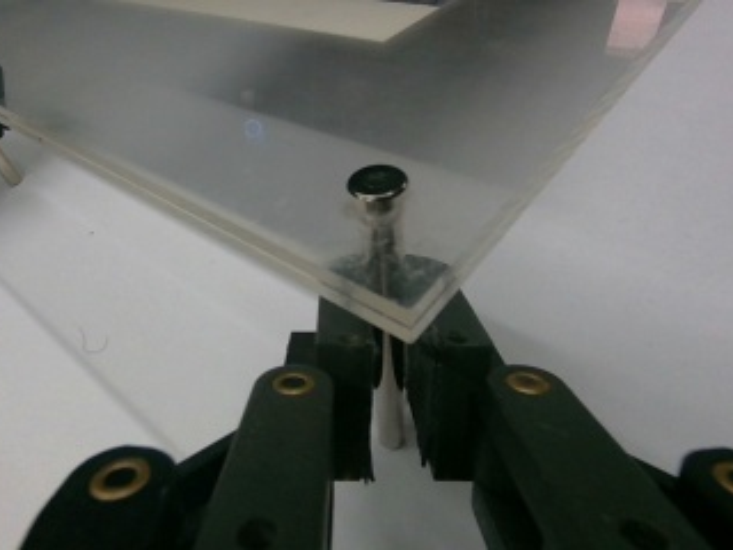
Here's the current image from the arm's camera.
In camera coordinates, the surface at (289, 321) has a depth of 5.4 inches.
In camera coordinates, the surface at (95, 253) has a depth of 6.9 inches.
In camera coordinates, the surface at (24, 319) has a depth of 6.3 inches.
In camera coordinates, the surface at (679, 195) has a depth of 5.4 inches.
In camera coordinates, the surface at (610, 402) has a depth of 4.3 inches.
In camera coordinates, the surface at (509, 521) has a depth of 2.4 inches.
